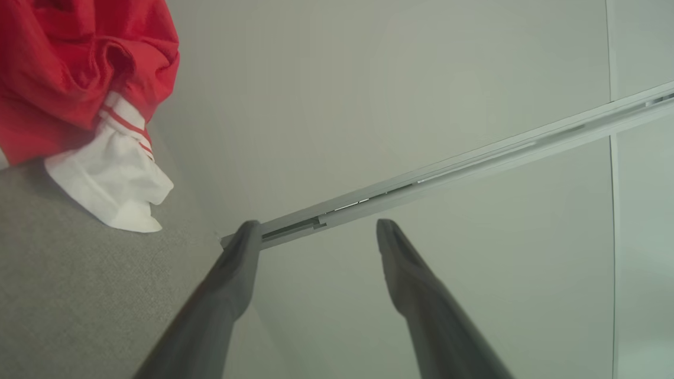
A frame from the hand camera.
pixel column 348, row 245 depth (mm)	743
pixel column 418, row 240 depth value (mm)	747
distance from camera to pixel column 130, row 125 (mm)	184
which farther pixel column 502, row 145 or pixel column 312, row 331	pixel column 312, row 331
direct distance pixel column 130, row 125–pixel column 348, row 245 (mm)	612
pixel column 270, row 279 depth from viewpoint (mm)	745
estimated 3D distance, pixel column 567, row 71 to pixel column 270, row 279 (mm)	857
